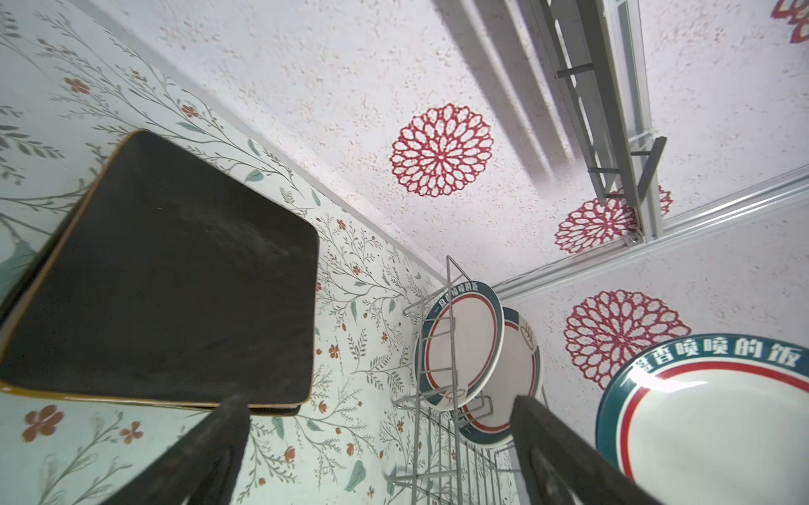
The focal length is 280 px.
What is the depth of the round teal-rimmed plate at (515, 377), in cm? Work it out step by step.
True size ~ 17.4 cm
Edge pixels: (479, 445), (530, 327)
Apparent size = sqrt((530 - 479)**2 + (445 - 327)**2) = 129 px
Depth = focal length * true size / apparent size = 280 * 17.4 / 129 = 37.8 cm
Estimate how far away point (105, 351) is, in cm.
17.9
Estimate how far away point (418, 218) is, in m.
0.595
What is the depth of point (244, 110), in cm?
40.8
